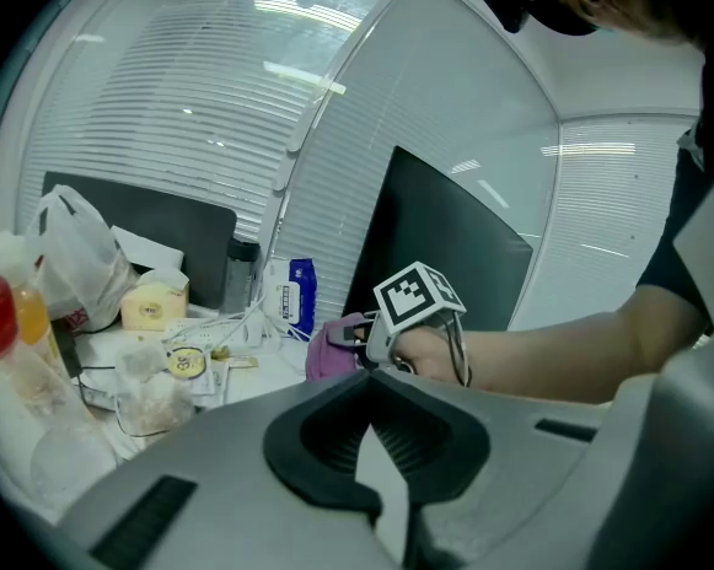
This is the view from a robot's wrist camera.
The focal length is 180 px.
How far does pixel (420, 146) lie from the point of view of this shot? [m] 0.454
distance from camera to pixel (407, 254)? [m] 0.358
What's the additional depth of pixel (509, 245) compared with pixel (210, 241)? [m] 0.097
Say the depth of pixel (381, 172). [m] 0.451
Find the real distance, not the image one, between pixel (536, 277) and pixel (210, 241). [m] 1.441
